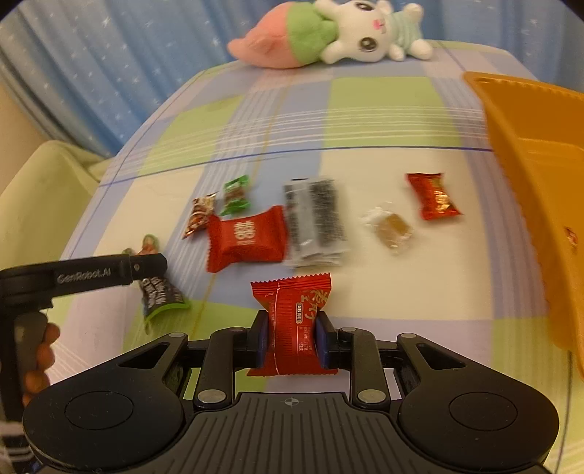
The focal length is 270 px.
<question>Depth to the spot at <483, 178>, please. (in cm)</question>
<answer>20 centimeters.</answer>
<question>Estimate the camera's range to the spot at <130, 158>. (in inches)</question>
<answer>I'd say 17 inches.</answer>
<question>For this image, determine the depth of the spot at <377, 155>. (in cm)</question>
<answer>About 25 centimeters.</answer>
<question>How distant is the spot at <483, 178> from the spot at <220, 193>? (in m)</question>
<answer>Around 0.27 meters.</answer>
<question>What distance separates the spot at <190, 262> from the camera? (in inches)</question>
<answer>It's 10 inches away.</answer>
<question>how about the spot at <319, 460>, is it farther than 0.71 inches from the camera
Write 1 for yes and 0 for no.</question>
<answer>1</answer>
